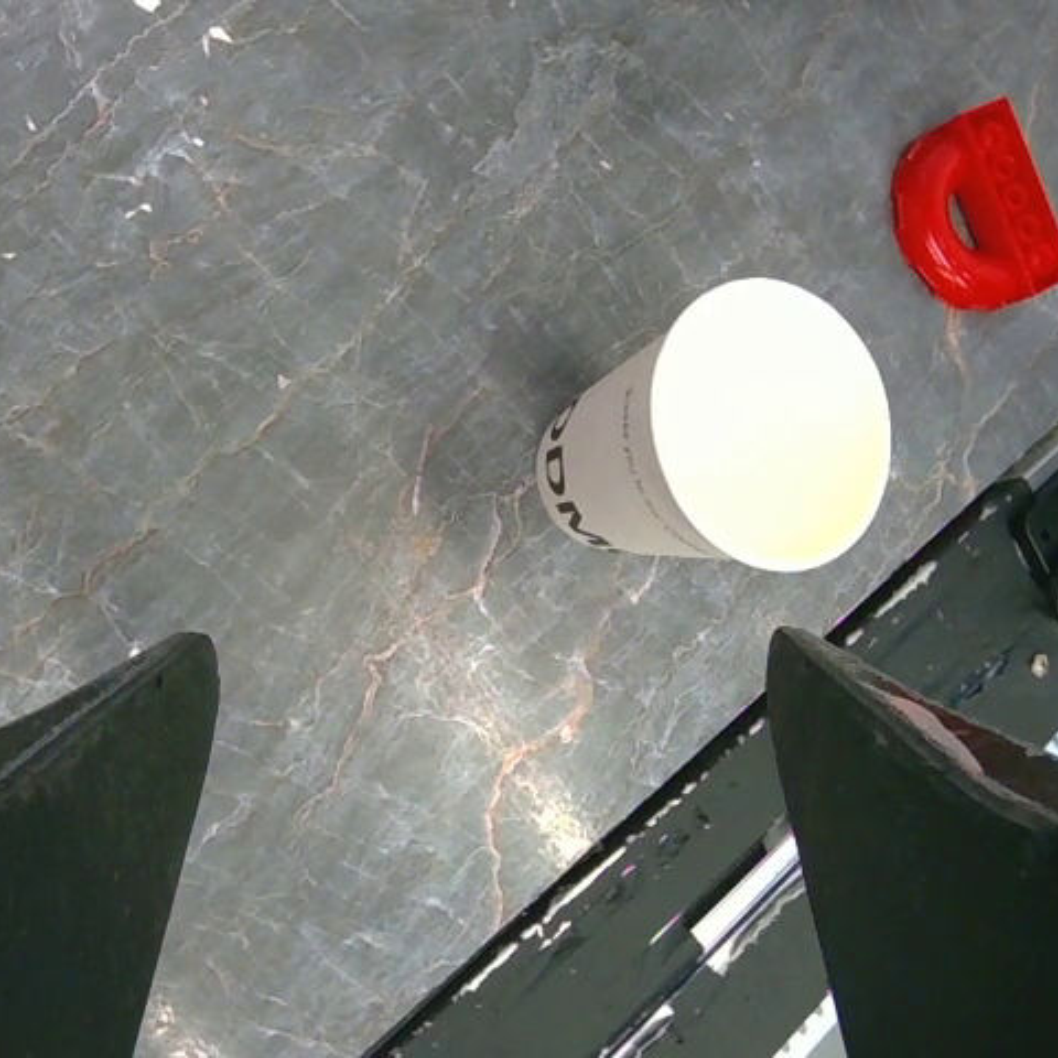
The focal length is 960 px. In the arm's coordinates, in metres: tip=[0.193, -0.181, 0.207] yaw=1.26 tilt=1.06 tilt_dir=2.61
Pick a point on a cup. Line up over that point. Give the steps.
Cup: at (719, 430)
Going straight down, the gripper lands at: (282, 655)
Gap right in the picture ≈ 0.108 m
Gap up in the picture ≈ 0.064 m
Picture right, in the arm's axes = (cos(yaw), sin(yaw)) = (cos(1.26), sin(1.26)) = (0.306, 0.952)
Picture up, in the arm's axes = (-sin(yaw), cos(yaw)) = (-0.952, 0.306)
Move = gap right × picture right + gap up × picture up = 0.108 × (0.306, 0.952) + 0.064 × (-0.952, 0.306) = (-0.028, 0.122) m
Goal = tip + move = (0.193, -0.181) + (-0.028, 0.122) = (0.165, -0.059) m
Length of the move = √((-0.028)² + 0.122²) = 0.125 m
Lined up already (within 0.02 m)? 0.125 ≥ 0.02, so no
